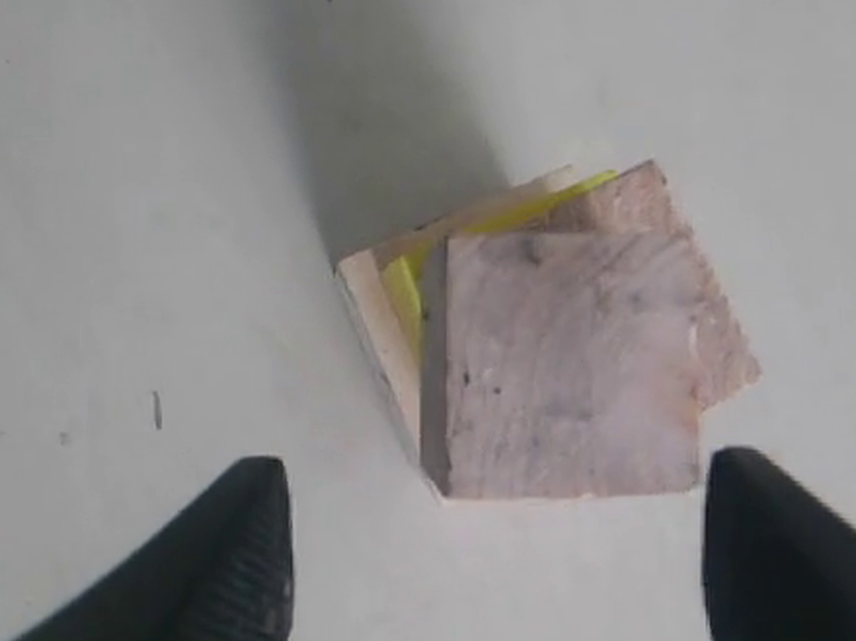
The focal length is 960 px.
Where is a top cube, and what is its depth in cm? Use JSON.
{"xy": [568, 363], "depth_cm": 14.4}
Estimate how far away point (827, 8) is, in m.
0.41
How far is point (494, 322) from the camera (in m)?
0.14
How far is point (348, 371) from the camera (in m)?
0.36
